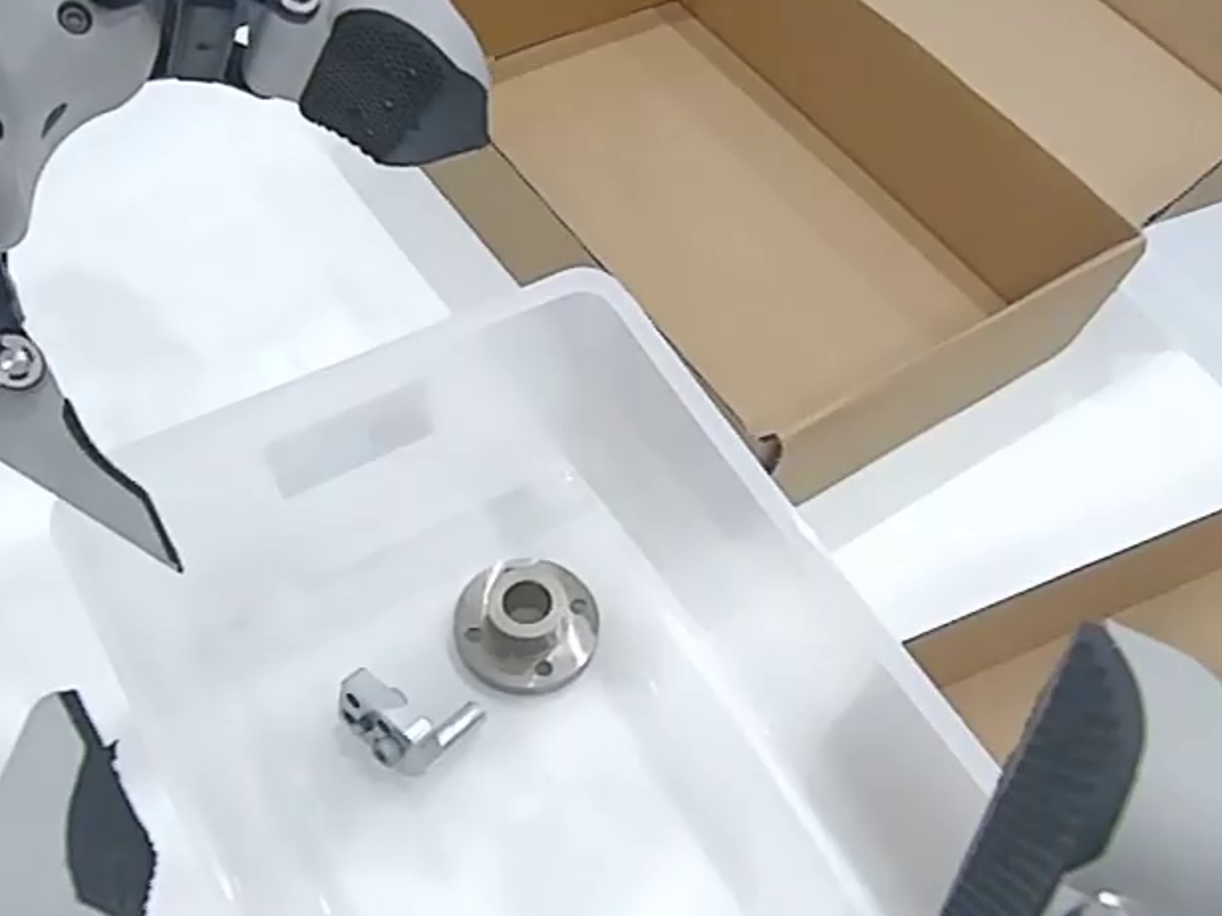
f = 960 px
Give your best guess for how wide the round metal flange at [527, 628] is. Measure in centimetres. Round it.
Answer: 6 cm
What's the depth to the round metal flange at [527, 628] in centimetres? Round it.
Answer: 35 cm
